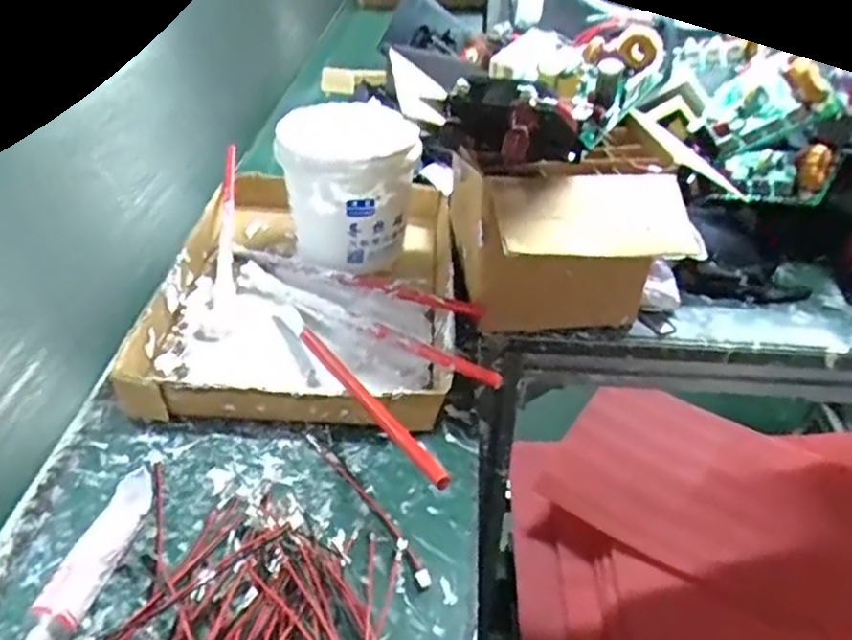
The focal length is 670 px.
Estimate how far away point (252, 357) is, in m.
0.554
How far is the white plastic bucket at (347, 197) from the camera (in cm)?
62.2
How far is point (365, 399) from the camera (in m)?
0.446
